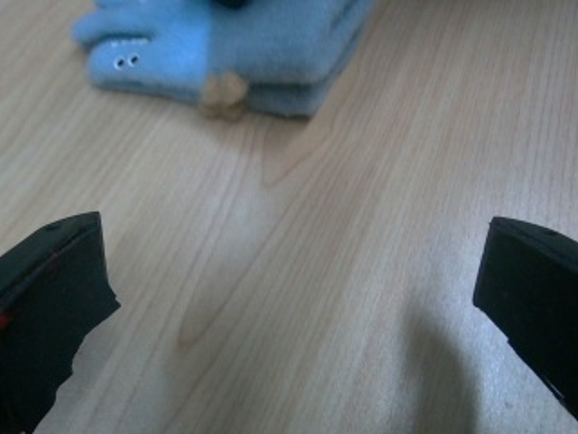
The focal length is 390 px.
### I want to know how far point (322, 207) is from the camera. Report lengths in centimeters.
Approximately 13.1 centimeters.

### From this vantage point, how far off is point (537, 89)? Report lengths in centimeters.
15.4 centimeters.

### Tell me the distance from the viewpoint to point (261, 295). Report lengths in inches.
Close to 4.6 inches.

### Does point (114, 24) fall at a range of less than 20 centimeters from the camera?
Yes.

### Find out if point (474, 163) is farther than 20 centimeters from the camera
No.

